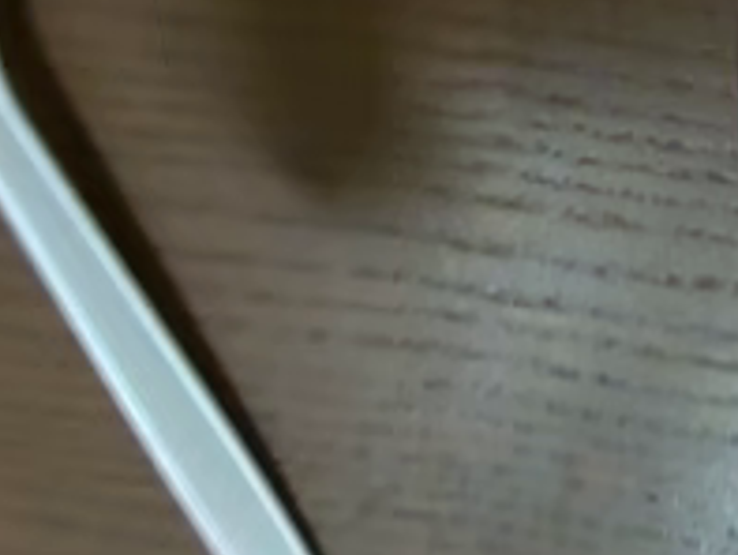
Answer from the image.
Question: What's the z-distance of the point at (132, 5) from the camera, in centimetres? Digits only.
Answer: 13.8

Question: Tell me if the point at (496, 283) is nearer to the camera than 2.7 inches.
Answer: No

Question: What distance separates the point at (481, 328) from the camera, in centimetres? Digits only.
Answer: 14.2

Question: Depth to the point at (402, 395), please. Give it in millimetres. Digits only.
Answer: 148

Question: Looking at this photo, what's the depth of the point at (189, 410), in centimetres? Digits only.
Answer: 15.3

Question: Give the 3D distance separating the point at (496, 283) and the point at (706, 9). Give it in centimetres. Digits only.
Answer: 3.9

